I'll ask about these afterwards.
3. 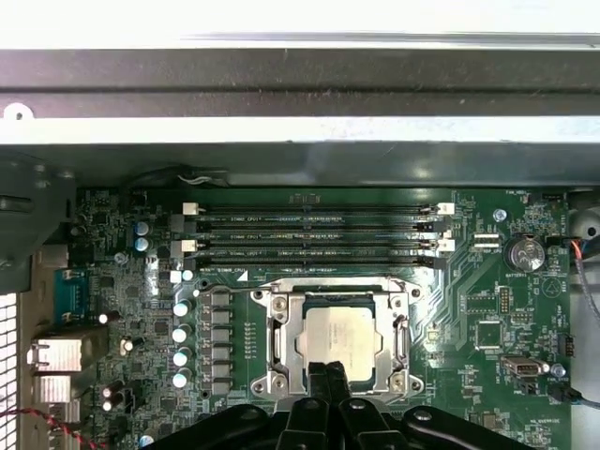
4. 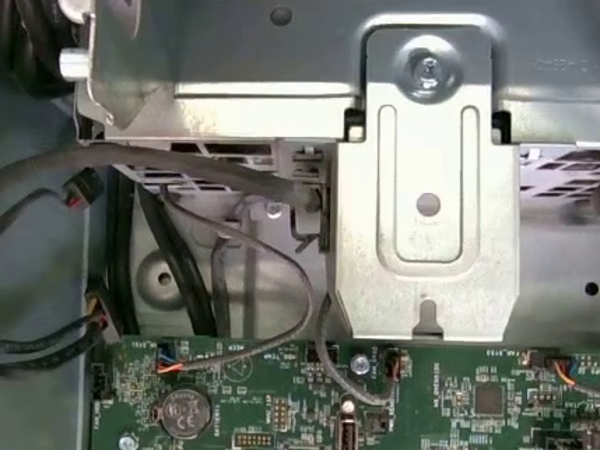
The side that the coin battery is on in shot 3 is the right.
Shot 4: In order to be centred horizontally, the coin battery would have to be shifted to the right.
